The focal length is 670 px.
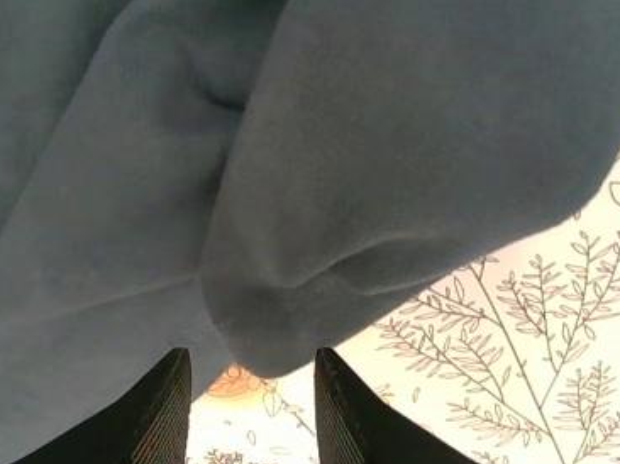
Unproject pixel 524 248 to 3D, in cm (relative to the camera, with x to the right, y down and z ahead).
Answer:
(5.9, 0.5, 18.8)

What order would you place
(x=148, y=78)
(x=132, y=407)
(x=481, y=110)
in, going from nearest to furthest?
(x=132, y=407)
(x=481, y=110)
(x=148, y=78)

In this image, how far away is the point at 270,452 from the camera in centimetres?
22.8

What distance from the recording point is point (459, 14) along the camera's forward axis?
12.3cm

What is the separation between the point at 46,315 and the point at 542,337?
0.489ft

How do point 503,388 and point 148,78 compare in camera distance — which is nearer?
point 148,78

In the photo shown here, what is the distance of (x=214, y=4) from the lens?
0.141 meters

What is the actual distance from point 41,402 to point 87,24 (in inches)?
4.91

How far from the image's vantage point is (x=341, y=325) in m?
0.167

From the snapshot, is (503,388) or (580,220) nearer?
(580,220)

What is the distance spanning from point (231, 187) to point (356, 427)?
6.4 cm

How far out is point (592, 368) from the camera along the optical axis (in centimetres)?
21.5

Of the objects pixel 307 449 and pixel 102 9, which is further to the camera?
pixel 307 449

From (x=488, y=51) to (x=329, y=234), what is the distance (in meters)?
0.046

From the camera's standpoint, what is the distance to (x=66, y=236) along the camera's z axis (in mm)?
171

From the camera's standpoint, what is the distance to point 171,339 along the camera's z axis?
0.644 feet

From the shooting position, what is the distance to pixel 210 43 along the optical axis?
0.145m

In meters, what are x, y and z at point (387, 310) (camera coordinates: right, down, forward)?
(0.019, 0.020, 0.166)

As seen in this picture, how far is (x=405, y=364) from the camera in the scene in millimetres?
209

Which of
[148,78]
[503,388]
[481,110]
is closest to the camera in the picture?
[481,110]

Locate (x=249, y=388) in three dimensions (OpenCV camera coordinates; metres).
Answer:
(-0.019, 0.050, 0.210)

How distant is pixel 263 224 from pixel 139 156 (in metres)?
0.037

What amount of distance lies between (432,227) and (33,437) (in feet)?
0.524
